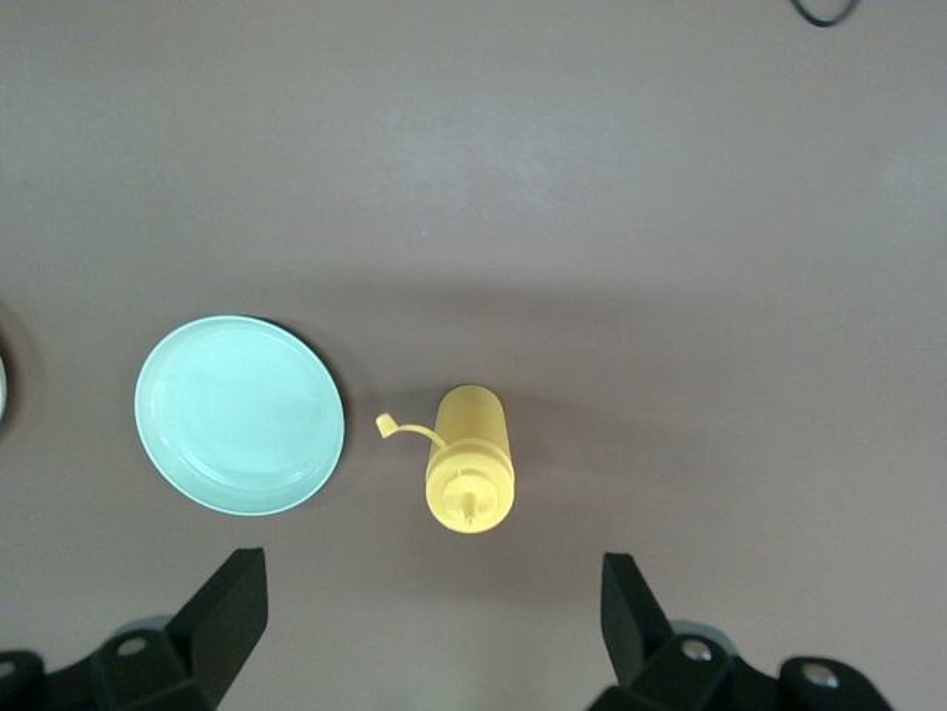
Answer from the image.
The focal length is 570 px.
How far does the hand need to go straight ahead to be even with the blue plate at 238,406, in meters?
approximately 0.387 meters
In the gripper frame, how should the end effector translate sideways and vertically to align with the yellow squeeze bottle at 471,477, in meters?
0.009 meters right, 0.046 meters down
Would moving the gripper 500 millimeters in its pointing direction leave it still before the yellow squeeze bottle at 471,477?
no
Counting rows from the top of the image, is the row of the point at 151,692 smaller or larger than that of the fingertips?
larger
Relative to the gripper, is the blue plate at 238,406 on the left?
yes
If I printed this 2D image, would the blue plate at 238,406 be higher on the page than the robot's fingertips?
yes
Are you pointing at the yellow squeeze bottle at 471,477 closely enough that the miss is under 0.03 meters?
no
